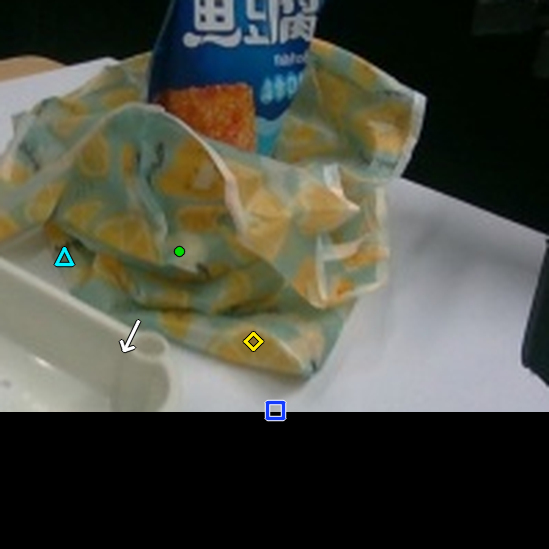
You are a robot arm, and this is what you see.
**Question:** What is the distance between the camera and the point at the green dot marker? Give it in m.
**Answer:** 0.275m

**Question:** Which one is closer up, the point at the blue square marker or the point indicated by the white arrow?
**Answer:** the point indicated by the white arrow

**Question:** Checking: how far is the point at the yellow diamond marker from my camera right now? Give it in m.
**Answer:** 0.279m

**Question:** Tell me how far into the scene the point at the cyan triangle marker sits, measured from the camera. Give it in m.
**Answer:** 0.310m

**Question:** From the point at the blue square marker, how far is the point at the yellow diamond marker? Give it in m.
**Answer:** 0.032m

